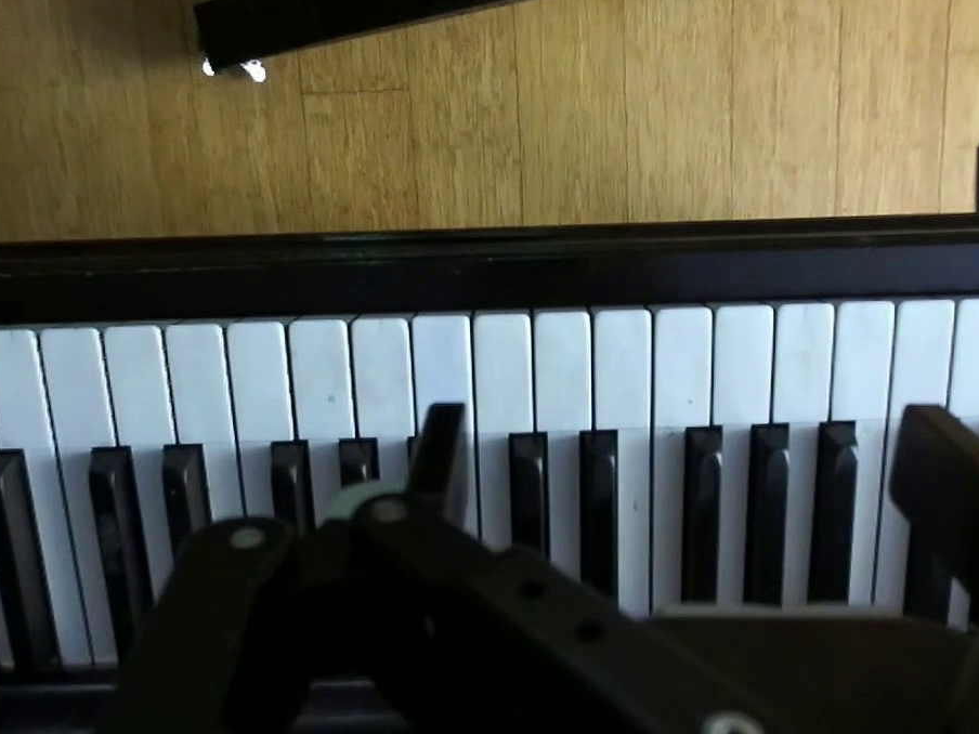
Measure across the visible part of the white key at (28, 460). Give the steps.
True span ≈ 14.4 cm
Edge pixels: (5, 331), (67, 667)
Apparent span = sqrt((67 - 5)^2 + (667 - 331)^2) = 342 px
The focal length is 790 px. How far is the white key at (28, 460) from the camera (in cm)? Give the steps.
Depth = focal length * true span / apparent span = 790 * 14.4 / 342 = 33.3 cm
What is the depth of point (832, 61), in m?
1.01
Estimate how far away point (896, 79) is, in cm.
101.2
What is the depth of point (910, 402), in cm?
31.4
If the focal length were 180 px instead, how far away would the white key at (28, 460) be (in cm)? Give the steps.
Depth = focal length * true span / apparent span = 180 * 14.4 / 342 = 7.6 cm
